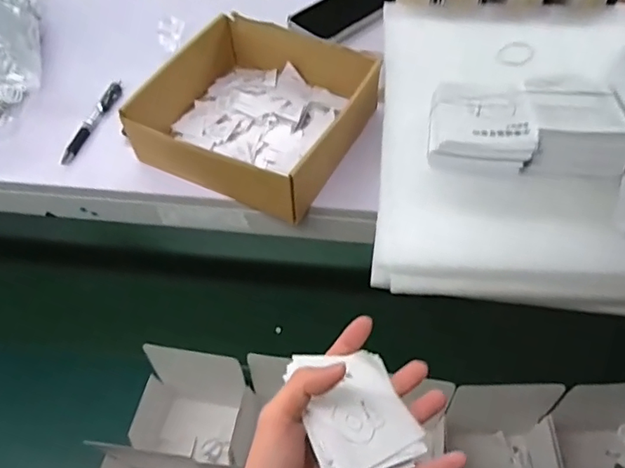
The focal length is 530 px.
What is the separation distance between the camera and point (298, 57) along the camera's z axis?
646 mm

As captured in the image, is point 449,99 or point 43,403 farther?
point 43,403

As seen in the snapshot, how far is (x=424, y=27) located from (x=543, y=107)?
0.648 ft

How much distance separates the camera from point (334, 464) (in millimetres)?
344

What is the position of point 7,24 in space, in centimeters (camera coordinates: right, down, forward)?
(-37.0, -25.3, 65.7)

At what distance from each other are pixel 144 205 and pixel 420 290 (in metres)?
0.329

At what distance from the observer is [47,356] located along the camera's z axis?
100.2cm

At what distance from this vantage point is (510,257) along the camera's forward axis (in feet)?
1.494

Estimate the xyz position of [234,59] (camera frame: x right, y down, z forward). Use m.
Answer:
(-0.099, -0.222, 0.688)

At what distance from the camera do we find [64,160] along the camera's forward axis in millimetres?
596

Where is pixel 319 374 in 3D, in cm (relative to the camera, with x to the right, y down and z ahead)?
(0.5, 9.5, 35.6)

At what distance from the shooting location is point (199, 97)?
65.8 cm

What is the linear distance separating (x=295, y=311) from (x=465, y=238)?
2.282 ft

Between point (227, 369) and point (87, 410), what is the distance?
328mm

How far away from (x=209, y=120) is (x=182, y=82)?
5.3 centimetres

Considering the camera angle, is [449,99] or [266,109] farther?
[266,109]

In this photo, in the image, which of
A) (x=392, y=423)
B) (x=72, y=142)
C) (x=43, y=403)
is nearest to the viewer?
(x=392, y=423)

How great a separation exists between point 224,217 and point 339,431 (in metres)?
0.312

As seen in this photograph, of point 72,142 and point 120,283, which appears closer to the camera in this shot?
point 72,142

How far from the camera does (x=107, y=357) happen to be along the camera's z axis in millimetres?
1052

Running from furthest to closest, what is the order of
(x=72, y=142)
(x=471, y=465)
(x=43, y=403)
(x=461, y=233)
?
(x=43, y=403), (x=471, y=465), (x=72, y=142), (x=461, y=233)

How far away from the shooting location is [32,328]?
1.006m

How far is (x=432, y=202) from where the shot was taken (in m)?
0.475
